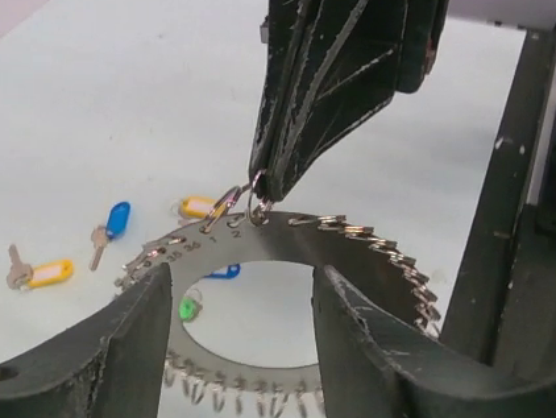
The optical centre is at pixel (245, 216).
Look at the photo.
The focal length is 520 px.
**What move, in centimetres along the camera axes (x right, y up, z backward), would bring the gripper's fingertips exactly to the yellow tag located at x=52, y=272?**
-18.0, -3.5, -33.2

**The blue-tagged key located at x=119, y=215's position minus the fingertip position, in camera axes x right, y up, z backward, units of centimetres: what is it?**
-12.5, 1.8, -36.7

